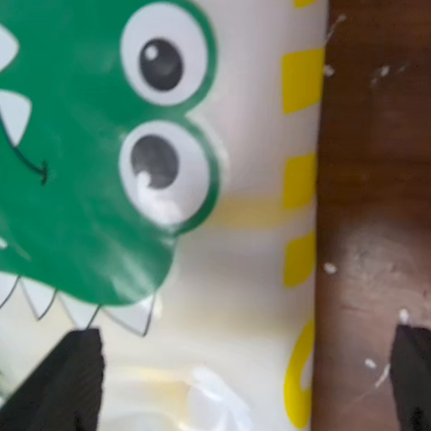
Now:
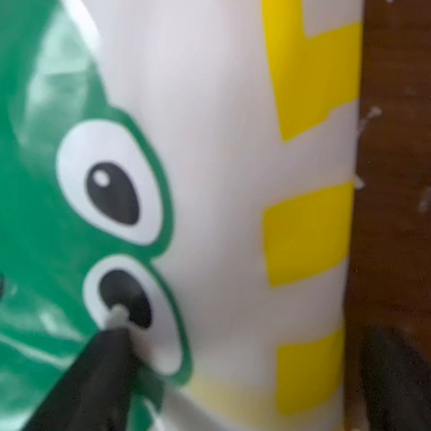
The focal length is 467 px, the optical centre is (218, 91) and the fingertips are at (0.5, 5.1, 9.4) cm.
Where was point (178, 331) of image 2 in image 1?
[208, 164]
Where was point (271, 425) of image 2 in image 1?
[276, 221]
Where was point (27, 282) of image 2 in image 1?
[72, 158]
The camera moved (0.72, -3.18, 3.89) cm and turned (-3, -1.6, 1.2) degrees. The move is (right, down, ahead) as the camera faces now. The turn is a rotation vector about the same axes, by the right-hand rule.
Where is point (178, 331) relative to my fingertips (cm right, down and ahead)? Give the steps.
In image 1: (208, 164)
Lens distortion: small
With the camera's turn undone = (208, 164) rotated by (3, 1.6, -1.2) degrees = (222, 139)
Parallax in y = 139 - 331 = -192 px
Pixels from centre = 139 - 91 = 48 px
Depth = (focal length × move down - pixels from centre × move ahead) / parallax = (467 × (-3.18) - 48 × 3.89) / (-192) = (-1485.06 - 186.72) / (-192) = -1671.78 / (-192) = 8.7 cm
Right of the camera ≈ -0.8 cm
Down from the camera ≈ 4.2 cm
From the fingertips = (right, down, depth) - fingertips = (-0.8, 4.2, 8.7) - (0.5, 5.1, 9.4) = (-1.3, -0.9, -0.7) cm
Between the fingers? maybe
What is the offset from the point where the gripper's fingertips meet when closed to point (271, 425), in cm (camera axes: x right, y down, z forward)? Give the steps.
In image 1: (276, 221)
Lens distortion: small
With the camera's turn undone = (276, 221) rotated by (3, 1.6, -1.2) degrees = (291, 194)
Parallax in y = 194 - 425 = -231 px
Pixels from centre = 194 - 91 = 103 px
Depth = (focal length × move down - pixels from centre × move ahead) / parallax = (467 × (-3.18) - 103 × 3.89) / (-231) = (-1485.06 - 400.67) / (-231) = -1885.73 / (-231) = 8.2 cm
Right of the camera ≈ 0.9 cm
Down from the camera ≈ 5.5 cm
From the fingertips = (right, down, depth) - fingertips = (0.9, 5.5, 8.2) - (0.5, 5.1, 9.4) = (0.4, 0.4, -1.2) cm
Between the fingers? yes
